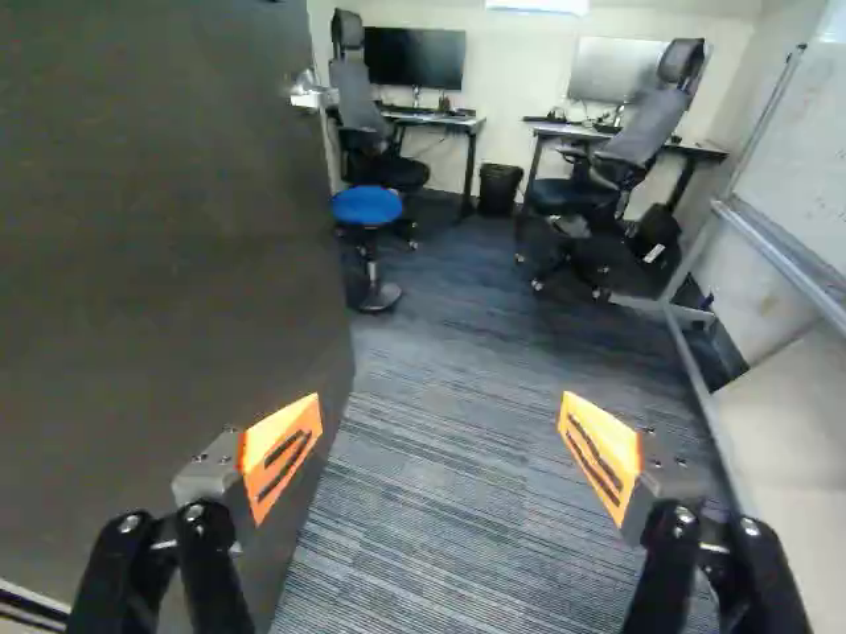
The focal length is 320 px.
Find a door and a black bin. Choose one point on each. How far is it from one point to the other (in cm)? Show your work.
Door: pixel (147, 266), depth ≈ 34.4 cm
Black bin: pixel (501, 190), depth ≈ 275.8 cm
Gap across the image ≈ 147.3 cm
Depth gap = 275.8 - 34.4 = 241.4 cm
Straight-line distance = √(gap across the image² + depth gap²) = √(147.3² + 241.4²) = 282.8 cm
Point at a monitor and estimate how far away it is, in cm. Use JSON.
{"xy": [414, 57], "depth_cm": 238.6}
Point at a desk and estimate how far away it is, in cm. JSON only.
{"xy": [436, 122], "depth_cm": 224.8}
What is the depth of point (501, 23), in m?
2.256
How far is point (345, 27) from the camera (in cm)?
171.0
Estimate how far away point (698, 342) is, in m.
1.679
